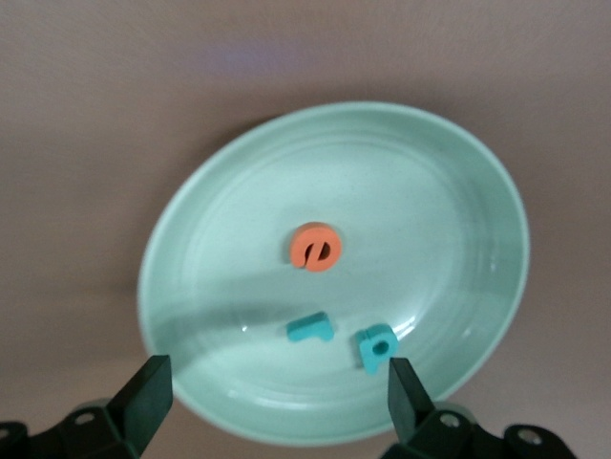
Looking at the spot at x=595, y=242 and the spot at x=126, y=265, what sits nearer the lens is the spot at x=126, y=265.
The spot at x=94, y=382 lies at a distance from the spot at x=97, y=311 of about 5.0 cm.
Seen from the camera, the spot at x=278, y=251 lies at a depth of 19.3 cm.
